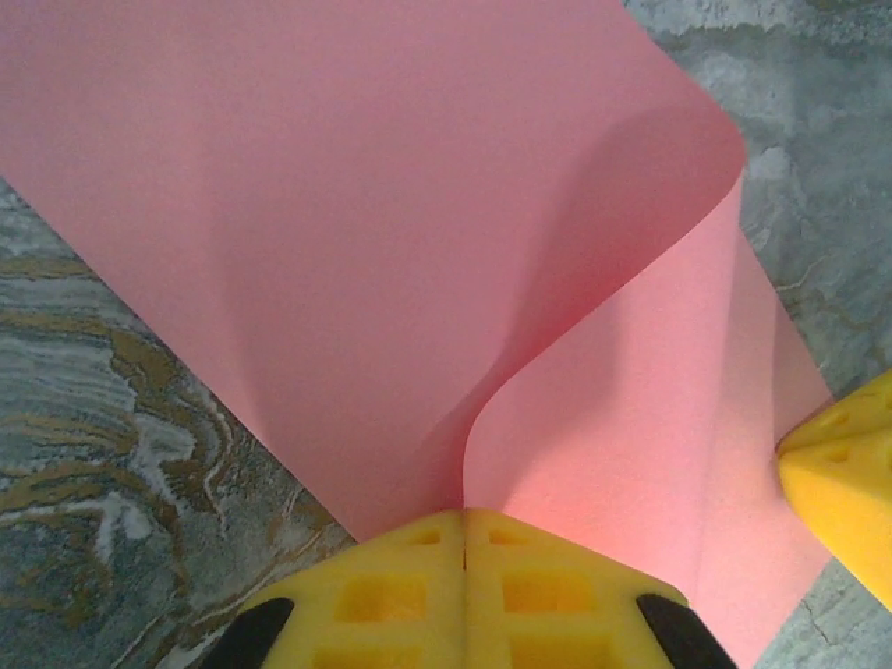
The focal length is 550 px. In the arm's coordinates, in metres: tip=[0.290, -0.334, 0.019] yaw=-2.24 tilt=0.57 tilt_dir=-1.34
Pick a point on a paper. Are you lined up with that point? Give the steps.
Paper: at (367, 208)
Going straight down, the gripper lands at: (456, 537)
Error right in the image ≈ -0.016 m
Error up in the image ≈ 0.055 m
Image right, in the arm's axes = (cos(yaw), sin(yaw)) = (cos(-2.24), sin(-2.24)) = (-0.620, -0.784)
Image up, in the arm's axes = (-sin(yaw), cos(yaw)) = (0.784, -0.620)
Move = error right × image right + error up × image up = -0.016 × (-0.620, -0.784) + 0.055 × (0.784, -0.620) = (0.053, -0.022) m
Goal = tip + move = (0.290, -0.334) + (0.053, -0.022) = (0.343, -0.356) m
Length of the move = √(0.053² + (-0.022)²) = 0.057 m
Lined up (within 0.02 m)? 0.057 ≥ 0.02, so no
